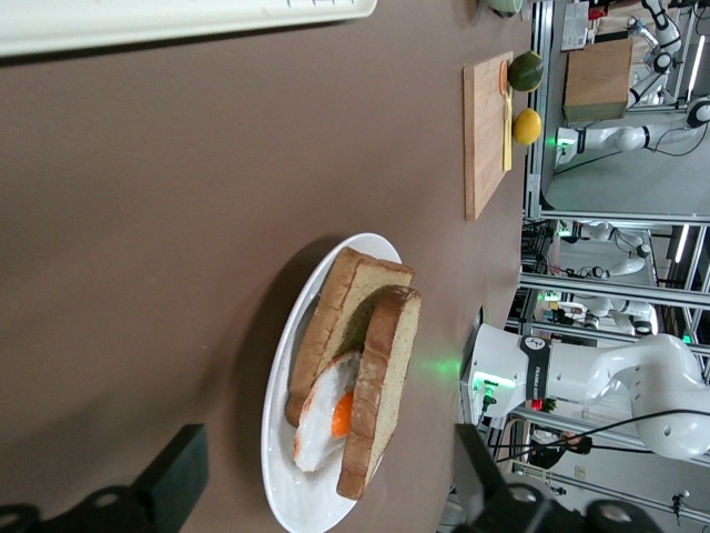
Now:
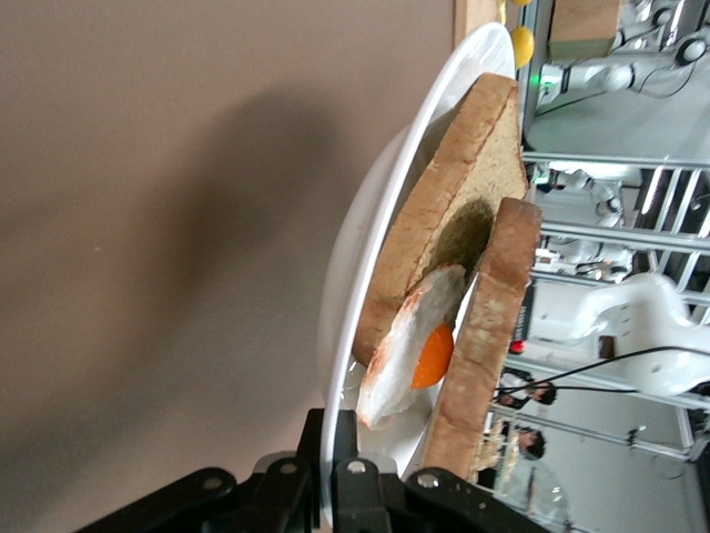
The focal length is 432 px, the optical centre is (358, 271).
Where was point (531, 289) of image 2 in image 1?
[548, 350]
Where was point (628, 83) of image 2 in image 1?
[643, 143]
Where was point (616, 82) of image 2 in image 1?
[631, 142]
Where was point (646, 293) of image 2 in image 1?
[658, 355]
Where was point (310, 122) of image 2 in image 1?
[342, 234]
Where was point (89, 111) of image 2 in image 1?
[204, 262]
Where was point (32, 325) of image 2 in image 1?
[165, 403]
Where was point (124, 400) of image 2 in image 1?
[211, 453]
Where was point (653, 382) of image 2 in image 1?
[668, 445]
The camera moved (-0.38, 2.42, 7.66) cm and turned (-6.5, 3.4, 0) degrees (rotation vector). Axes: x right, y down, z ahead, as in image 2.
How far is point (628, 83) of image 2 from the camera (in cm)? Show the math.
Match in image 1: (643, 143)
Lens distortion: small
Corrected for the turn = (643, 143) rotated by (6.5, -3.4, 0) degrees = (618, 94)
Shift in y = 94 - 83 = 11 px
Pixels from centre = 94 - 271 = -177 px
Depth = (focal length × move down - pixels from centre × move ahead) / shift = (432 × 2.42 - (-177) × 7.66) / 11 = (1045.44 - (-1355.82)) / 11 = 2401.26 / 11 = 218.3 cm
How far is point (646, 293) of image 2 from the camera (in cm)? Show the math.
Match in image 1: (658, 355)
Lens distortion: small
Corrected for the turn = (658, 355) rotated by (6.5, -3.4, 0) degrees = (617, 303)
Shift in x = 617 - 646 = -29 px
Pixels from centre = 617 - 358 = 259 px
Depth = (focal length × move right - pixels from centre × move ahead) / shift = (432 × (-0.38) - 259 × 7.66) / (-29) = (-164.16 - 1983.94) / (-29) = -2148.1 / (-29) = 74.1 cm
